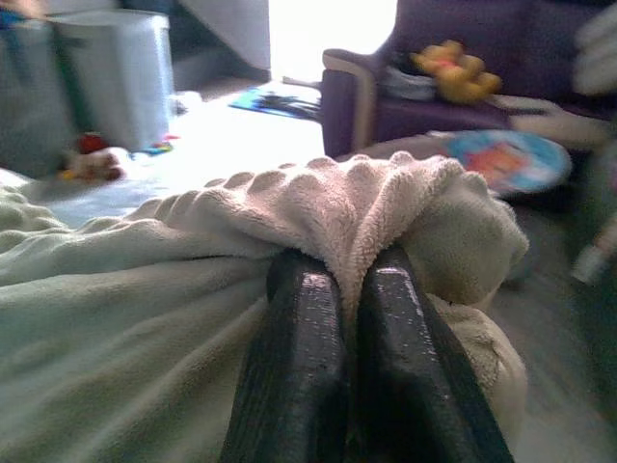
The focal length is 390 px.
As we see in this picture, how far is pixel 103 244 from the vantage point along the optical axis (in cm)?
12.2

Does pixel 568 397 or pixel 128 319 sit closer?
pixel 128 319

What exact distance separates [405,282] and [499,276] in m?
0.055

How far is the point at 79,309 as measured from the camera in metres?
0.105

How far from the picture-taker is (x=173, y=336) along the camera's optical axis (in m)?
0.098

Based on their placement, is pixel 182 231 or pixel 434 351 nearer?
pixel 434 351

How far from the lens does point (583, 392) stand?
0.926 m

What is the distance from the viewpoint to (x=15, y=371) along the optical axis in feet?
0.319

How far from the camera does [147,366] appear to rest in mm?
91

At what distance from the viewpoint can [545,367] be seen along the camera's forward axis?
962 millimetres

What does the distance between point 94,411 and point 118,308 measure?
2.8 cm

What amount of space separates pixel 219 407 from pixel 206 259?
4.0 centimetres

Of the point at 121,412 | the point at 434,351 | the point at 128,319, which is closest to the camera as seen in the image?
the point at 434,351

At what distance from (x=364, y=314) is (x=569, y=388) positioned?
1.108 meters

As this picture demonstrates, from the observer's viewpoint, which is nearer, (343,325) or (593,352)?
(343,325)

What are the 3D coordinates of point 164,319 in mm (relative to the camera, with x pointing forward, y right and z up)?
(101, -38, -24)

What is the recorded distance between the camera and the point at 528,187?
101.4cm

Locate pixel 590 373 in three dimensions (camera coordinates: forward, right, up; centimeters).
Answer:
(95.1, 66.5, -35.6)

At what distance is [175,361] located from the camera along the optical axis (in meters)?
0.093

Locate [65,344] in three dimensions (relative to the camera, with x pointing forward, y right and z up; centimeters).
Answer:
(10.1, -6.3, -3.1)

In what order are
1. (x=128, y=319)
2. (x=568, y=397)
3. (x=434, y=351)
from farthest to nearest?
(x=568, y=397) → (x=128, y=319) → (x=434, y=351)

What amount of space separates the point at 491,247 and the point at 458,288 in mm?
14
